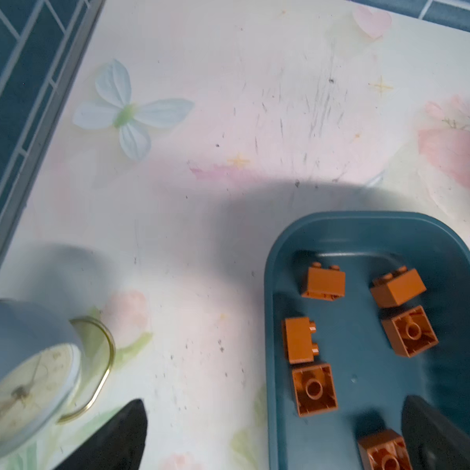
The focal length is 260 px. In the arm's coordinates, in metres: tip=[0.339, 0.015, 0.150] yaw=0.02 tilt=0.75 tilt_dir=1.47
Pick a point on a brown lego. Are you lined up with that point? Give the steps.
Brown lego: at (399, 286)
Going straight down, the gripper lands at: (252, 365)
Error right in the image ≈ 0.124 m
Error up in the image ≈ 0.062 m
Image right, in the arm's axes = (cos(yaw), sin(yaw)) = (cos(0.02), sin(0.02)) = (1.000, 0.020)
Image up, in the arm's axes = (-sin(yaw), cos(yaw)) = (-0.020, 1.000)
Move = error right × image right + error up × image up = 0.124 × (1.000, 0.020) + 0.062 × (-0.020, 1.000) = (0.123, 0.064) m
Target = tip + move = (0.339, 0.015) + (0.123, 0.064) = (0.462, 0.079) m
Length of the move = √(0.123² + 0.064²) = 0.139 m
Lined up (within 0.02 m)? 0.139 ≥ 0.02, so no
